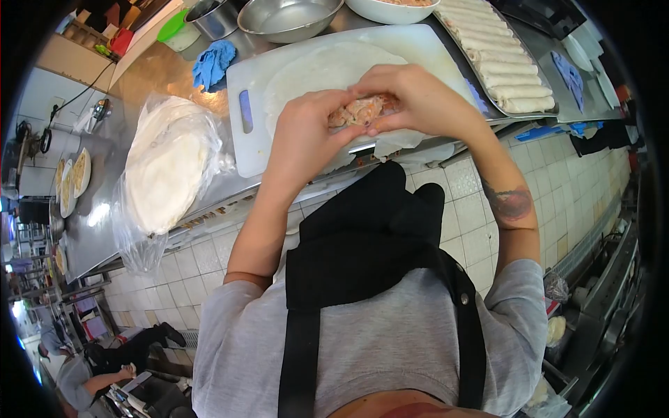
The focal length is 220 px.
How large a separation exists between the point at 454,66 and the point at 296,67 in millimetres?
249

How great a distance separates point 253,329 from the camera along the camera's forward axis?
17.8cm

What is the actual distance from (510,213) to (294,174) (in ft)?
0.93

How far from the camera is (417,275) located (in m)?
0.22

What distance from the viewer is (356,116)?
0.24 metres

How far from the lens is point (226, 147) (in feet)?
0.95

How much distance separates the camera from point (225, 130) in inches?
11.17

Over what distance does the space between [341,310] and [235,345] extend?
4.33 inches

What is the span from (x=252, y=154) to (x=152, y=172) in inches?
8.91

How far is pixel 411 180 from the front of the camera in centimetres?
107.4

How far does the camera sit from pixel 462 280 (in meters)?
0.21

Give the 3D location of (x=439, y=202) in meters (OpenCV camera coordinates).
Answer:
(0.369, -0.048, 0.635)

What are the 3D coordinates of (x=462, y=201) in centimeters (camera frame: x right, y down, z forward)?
(79.4, -9.1, 106.6)

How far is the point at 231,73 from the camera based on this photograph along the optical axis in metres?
0.27

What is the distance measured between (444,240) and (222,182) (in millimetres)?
1104

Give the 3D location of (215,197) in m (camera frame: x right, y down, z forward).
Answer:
(-0.176, -0.032, 0.306)

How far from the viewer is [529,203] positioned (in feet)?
0.64
